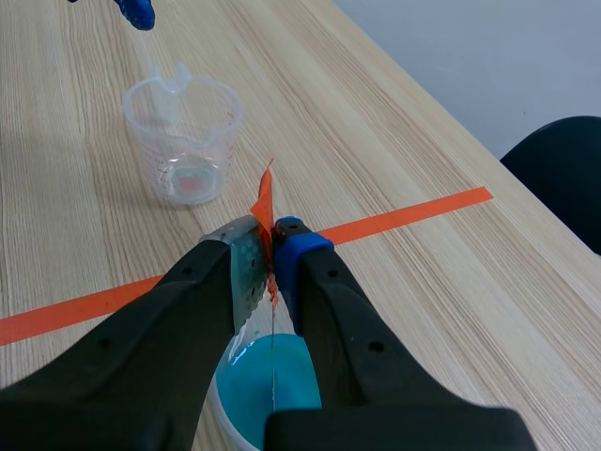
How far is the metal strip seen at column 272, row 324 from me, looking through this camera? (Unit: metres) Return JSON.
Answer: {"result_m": 0.288}
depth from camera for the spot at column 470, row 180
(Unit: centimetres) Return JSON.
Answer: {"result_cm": 45.0}
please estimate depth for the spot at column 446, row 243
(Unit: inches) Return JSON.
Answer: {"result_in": 14.9}
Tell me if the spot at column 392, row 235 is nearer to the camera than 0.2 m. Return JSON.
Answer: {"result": false}
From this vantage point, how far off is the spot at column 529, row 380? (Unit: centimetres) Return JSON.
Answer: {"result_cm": 30.1}
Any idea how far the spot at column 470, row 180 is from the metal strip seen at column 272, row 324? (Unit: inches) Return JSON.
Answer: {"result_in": 12.2}
